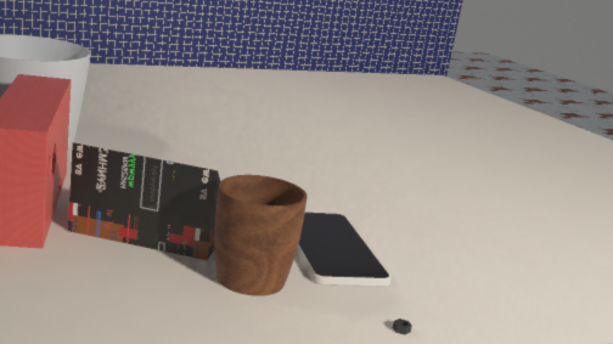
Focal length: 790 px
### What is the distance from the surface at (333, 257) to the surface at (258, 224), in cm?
13.0 centimetres

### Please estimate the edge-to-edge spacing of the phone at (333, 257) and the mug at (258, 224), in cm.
2.3 centimetres

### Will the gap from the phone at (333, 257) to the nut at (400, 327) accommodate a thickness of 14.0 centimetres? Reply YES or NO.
NO

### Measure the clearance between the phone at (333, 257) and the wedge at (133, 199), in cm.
5.0 centimetres

